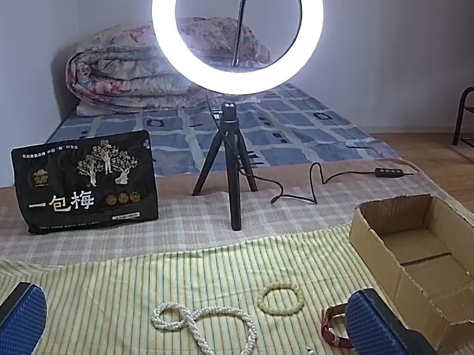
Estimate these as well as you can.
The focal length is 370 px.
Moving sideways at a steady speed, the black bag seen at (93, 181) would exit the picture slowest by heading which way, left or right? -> right
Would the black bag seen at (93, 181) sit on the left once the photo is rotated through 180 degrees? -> no
